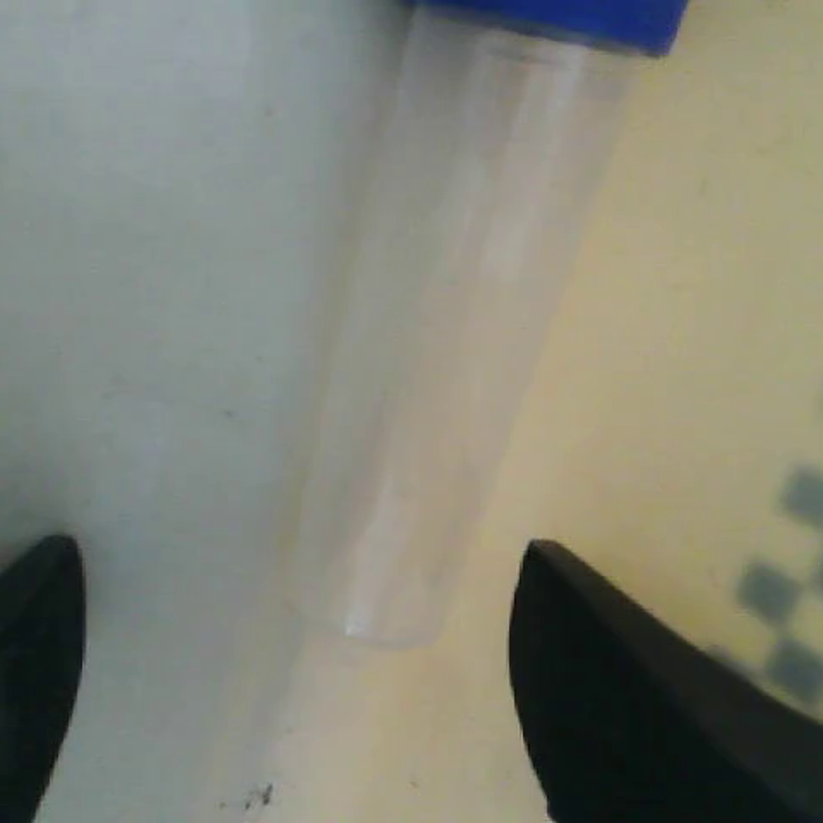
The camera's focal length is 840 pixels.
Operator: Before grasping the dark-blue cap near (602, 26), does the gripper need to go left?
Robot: no
